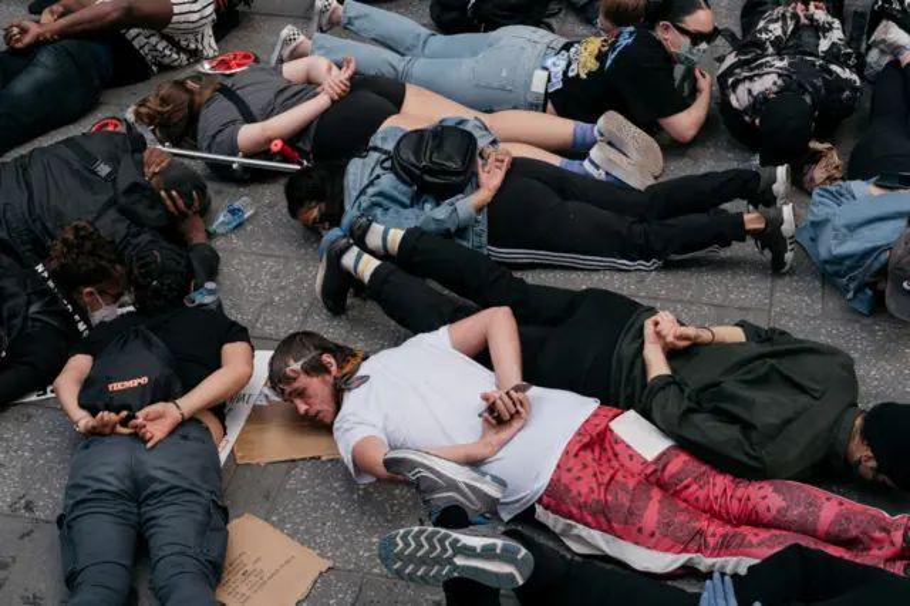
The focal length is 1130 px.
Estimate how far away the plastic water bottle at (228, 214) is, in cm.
484.8
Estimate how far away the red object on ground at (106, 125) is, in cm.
519.9
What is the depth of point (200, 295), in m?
4.277
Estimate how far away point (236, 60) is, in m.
5.473
